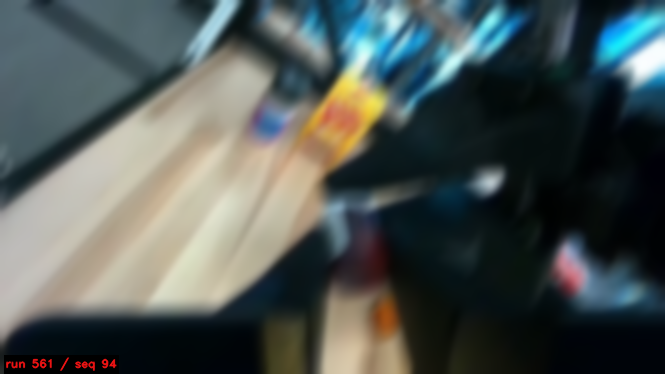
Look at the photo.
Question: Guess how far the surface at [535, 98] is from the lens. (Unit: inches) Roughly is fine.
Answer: 4in.

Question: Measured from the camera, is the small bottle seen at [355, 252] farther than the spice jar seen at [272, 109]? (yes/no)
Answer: No.

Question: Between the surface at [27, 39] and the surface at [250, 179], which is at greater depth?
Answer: The surface at [27, 39].

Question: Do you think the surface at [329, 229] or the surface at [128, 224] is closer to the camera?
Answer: The surface at [329, 229].

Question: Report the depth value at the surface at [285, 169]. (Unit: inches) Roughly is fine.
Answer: 19in.

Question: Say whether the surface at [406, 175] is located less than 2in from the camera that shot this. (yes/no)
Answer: No.

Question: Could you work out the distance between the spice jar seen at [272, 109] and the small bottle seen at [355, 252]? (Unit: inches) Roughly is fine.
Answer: 14in.

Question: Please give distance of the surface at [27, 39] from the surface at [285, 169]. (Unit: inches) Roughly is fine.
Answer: 55in.

